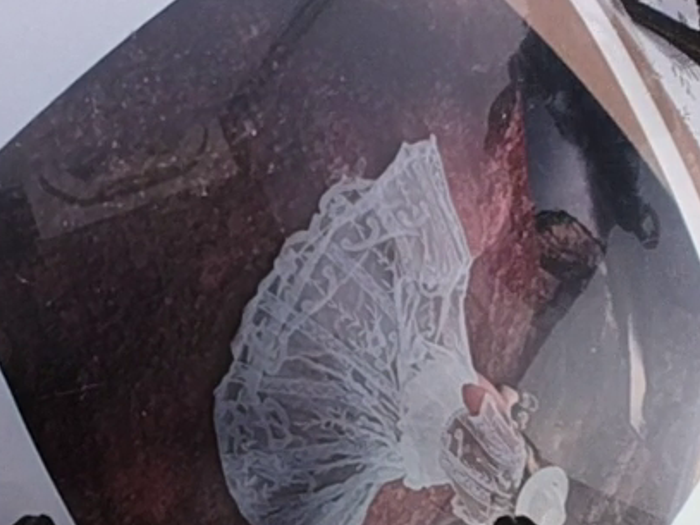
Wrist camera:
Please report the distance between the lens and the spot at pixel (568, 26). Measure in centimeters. 23.2 centimeters
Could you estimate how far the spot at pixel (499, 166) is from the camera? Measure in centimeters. 18.2 centimeters
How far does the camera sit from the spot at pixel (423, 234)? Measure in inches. 6.3 inches
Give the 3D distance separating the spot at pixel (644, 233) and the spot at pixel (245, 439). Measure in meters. 0.178 meters
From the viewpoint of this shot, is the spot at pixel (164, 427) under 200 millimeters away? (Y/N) Y
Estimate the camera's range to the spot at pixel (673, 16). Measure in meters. 0.310 meters
